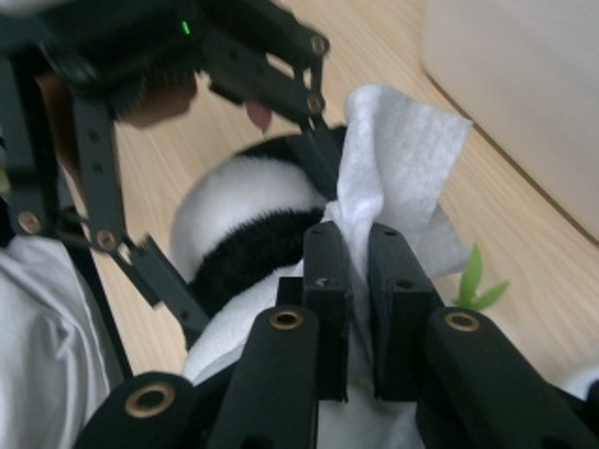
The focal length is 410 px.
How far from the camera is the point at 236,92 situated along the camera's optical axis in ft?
0.506

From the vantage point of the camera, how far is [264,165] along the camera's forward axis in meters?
0.163

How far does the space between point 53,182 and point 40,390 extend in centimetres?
27.2

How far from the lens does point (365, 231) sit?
0.105m

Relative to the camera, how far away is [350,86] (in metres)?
0.367

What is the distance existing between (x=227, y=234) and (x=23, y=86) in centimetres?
7.9

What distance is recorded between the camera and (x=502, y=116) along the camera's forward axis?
29.0 centimetres

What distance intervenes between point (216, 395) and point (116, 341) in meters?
0.375

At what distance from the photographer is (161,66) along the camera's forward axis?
138mm

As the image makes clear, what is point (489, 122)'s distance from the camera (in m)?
0.307

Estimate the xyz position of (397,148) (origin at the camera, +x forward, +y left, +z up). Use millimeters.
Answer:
(132, -32, 25)

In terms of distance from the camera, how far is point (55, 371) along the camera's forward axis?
1.130ft

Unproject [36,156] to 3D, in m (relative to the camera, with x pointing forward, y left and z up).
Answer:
(0.129, 0.082, 0.021)

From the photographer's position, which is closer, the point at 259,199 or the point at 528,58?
the point at 259,199

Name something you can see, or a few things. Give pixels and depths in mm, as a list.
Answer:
- small green leaf (478, 281): 276 mm
- white wipe (399, 159): 133 mm

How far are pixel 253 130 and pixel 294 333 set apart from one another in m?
0.312

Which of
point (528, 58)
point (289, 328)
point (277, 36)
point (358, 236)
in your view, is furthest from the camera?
point (528, 58)

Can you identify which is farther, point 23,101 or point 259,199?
point 259,199
